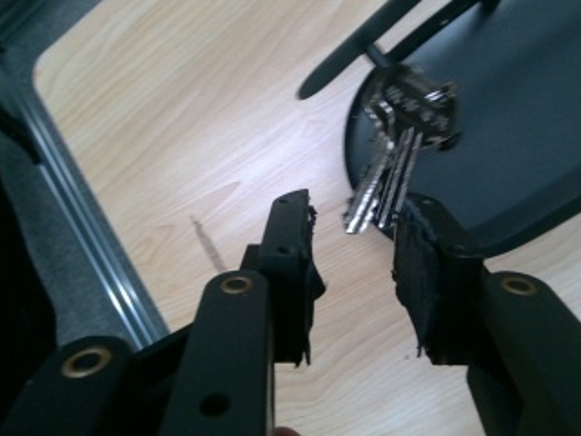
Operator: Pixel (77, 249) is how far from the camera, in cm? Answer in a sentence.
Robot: Pixel (77, 249) sits 112.7 cm from the camera.
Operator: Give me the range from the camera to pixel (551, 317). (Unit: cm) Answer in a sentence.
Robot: Looking through the camera, pixel (551, 317) is about 6.3 cm away.
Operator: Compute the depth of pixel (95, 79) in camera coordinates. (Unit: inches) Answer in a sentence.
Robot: From where the picture was taken, pixel (95, 79) is about 13.5 in away.
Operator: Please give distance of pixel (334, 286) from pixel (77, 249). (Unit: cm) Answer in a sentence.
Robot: As the crow flies, pixel (334, 286) to pixel (77, 249) is 103.5 cm.
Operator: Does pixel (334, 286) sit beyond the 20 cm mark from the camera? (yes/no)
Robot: yes
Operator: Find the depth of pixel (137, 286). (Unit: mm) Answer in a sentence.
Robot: From where the picture was taken, pixel (137, 286) is about 1086 mm away.
